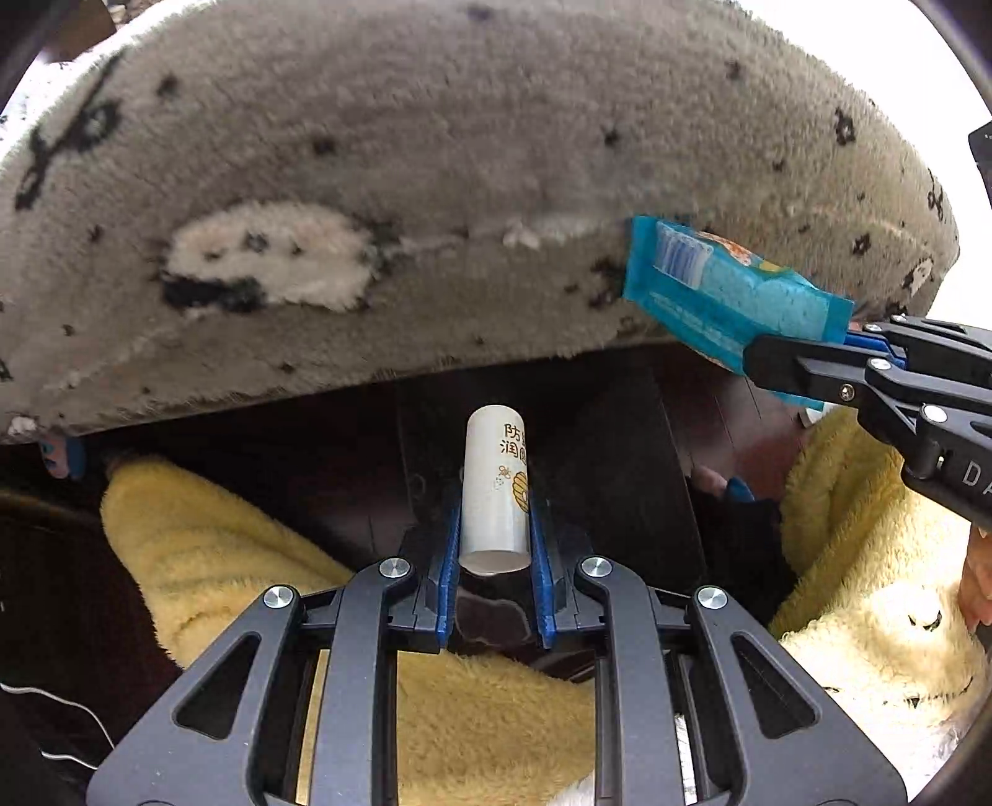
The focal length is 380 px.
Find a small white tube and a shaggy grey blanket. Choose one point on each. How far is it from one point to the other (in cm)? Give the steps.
Small white tube: at (494, 487), depth: about 10.4 cm
Shaggy grey blanket: at (433, 185), depth: about 11.3 cm
Offset in the image plane: about 9.9 cm
Depth offset = 11.3 - 10.4 = 0.9 cm
Distance = sqrt(offset in the image plane^2 + depth offset^2) = sqrt(9.9^2 + 0.9^2) = 9.9 cm
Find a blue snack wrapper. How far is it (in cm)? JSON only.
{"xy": [725, 291], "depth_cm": 10.8}
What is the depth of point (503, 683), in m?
0.172
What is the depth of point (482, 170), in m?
0.113
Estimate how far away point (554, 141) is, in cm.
10.7
